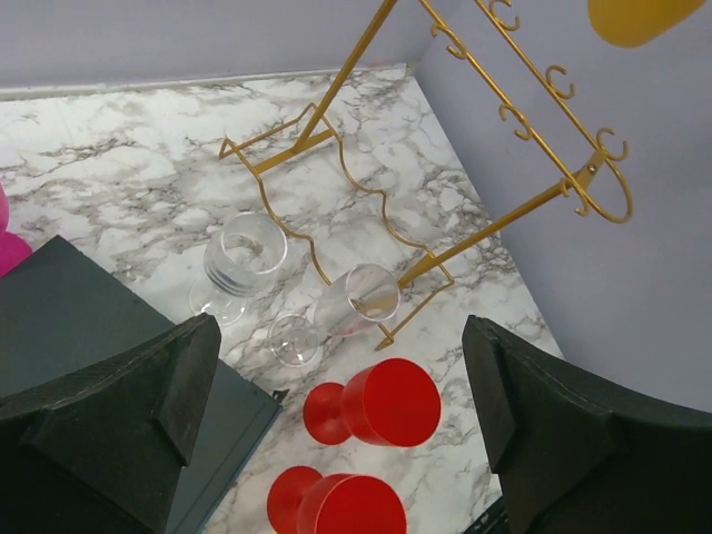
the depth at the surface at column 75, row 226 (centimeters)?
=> 48.0
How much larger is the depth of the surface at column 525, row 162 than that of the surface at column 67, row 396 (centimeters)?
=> 66.4
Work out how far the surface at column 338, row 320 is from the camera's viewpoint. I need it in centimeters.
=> 40.0
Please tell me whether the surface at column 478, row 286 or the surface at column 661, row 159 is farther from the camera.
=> surface at column 478, row 286
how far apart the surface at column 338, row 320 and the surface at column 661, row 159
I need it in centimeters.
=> 50.9
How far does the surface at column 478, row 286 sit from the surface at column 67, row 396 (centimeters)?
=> 69.6
